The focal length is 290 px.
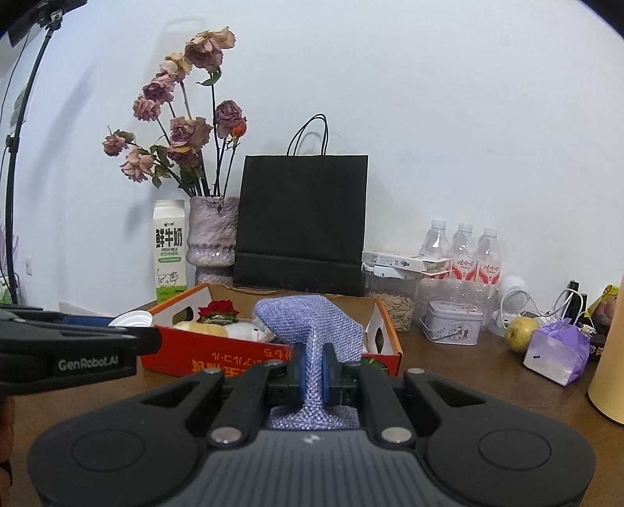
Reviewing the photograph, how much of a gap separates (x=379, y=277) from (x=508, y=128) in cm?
48.1

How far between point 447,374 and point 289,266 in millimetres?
336

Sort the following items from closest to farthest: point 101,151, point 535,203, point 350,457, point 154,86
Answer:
1. point 350,457
2. point 154,86
3. point 535,203
4. point 101,151

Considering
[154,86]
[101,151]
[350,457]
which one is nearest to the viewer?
[350,457]

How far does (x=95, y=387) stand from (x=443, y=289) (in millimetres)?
615

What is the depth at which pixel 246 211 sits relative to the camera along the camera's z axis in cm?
54.7

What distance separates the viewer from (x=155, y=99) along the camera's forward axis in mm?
399

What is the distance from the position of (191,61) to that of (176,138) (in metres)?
0.150

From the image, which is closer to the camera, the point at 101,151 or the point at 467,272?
the point at 467,272

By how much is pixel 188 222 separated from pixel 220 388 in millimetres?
629

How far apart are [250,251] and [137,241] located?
1.457 feet

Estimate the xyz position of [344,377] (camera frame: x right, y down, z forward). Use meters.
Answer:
(0.011, 0.034, 0.099)

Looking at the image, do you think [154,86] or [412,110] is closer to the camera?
[154,86]

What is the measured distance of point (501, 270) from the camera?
0.559 metres

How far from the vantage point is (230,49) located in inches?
22.69

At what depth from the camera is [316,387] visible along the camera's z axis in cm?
10.6

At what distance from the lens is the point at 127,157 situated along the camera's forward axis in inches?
17.60

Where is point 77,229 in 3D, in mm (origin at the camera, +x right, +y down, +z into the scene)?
(-874, -192, 803)

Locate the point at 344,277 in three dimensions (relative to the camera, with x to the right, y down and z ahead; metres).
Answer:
(0.057, -0.007, 0.522)

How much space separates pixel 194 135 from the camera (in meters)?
0.445

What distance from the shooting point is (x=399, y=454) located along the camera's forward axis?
49mm

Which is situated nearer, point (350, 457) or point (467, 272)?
point (350, 457)

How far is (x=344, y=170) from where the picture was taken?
48.6cm
